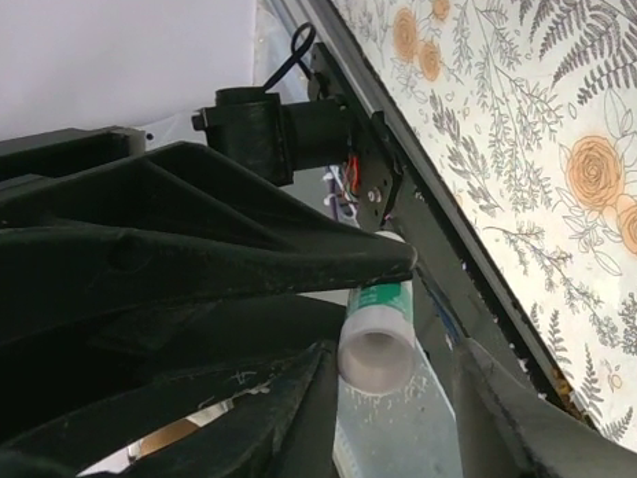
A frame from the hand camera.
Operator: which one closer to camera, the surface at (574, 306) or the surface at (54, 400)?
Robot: That would be the surface at (54, 400).
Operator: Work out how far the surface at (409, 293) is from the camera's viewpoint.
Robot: 0.168 metres, roughly.
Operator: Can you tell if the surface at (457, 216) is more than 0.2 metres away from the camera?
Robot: yes
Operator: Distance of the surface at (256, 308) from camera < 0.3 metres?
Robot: yes
